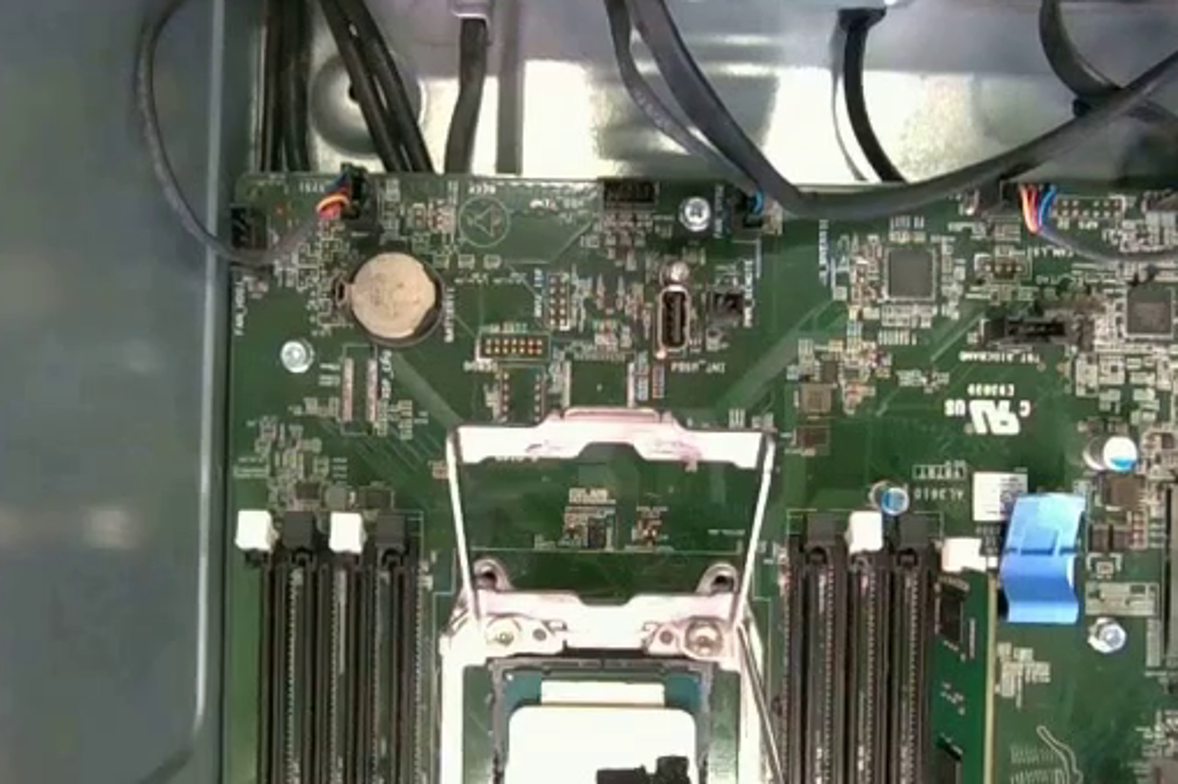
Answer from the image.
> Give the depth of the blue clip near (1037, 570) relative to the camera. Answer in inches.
8.5 inches
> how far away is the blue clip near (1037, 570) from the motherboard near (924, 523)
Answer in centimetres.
3.8 centimetres
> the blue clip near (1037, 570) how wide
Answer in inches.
0.7 inches
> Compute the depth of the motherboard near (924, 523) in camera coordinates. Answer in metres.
0.200 metres
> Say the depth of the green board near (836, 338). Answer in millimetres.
219 millimetres
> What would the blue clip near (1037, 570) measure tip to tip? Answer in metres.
0.030 metres
